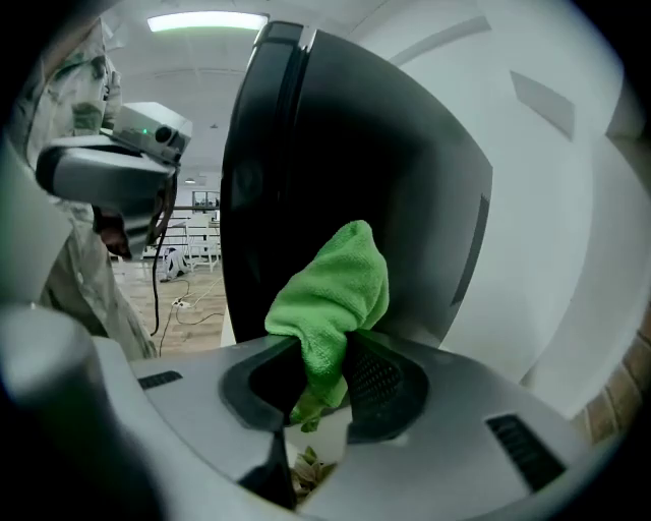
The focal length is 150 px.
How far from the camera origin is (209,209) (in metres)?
2.565

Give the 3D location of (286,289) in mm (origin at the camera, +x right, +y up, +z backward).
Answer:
(-26, -21, -95)

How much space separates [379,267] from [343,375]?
7.9cm

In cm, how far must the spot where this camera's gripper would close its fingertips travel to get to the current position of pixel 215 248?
336.4

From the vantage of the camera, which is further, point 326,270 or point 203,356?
point 326,270

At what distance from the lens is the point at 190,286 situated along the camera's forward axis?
1742 millimetres

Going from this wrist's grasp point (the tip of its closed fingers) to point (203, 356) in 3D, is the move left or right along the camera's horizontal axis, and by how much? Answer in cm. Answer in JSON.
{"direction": "left", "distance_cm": 4.4}

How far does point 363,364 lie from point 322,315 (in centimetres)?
3.6

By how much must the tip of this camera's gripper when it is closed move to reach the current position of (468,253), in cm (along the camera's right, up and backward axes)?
(24.3, 5.8, -9.8)

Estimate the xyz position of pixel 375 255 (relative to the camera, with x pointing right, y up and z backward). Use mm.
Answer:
(31, 0, -96)

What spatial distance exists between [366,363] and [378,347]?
1.2 centimetres

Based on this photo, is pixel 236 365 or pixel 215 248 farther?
pixel 215 248

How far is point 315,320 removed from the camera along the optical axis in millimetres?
83

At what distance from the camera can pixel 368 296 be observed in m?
0.095

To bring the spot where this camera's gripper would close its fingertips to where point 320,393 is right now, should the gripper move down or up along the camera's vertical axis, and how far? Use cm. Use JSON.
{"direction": "down", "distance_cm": 3.9}

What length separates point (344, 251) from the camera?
9.0cm

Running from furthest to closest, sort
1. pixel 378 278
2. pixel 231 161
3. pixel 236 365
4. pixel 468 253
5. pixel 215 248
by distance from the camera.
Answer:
1. pixel 215 248
2. pixel 468 253
3. pixel 378 278
4. pixel 231 161
5. pixel 236 365

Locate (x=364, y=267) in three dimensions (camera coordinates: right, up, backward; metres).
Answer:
(0.023, -0.006, -0.092)

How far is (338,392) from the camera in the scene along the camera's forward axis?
0.089 m

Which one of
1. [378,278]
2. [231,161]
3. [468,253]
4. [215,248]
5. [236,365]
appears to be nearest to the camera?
[236,365]

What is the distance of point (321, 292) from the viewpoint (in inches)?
3.41

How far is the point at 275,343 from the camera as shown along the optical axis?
0.241ft

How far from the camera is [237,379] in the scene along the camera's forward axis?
0.039 m

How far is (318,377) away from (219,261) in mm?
3378

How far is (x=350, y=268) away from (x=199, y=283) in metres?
2.628

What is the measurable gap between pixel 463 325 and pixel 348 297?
28.90 inches

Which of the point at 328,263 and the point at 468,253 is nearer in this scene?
the point at 328,263
